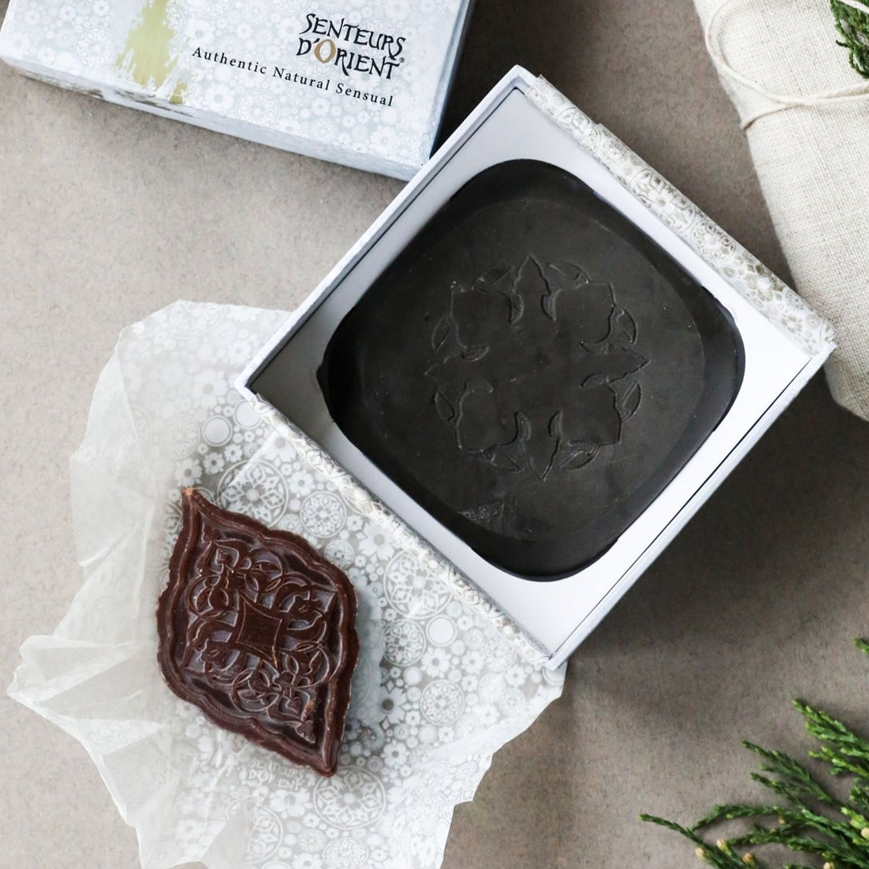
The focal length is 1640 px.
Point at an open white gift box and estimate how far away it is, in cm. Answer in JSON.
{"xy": [539, 357], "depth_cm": 37.9}
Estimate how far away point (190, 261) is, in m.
0.434
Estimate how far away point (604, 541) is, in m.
0.380
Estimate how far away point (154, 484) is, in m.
0.412
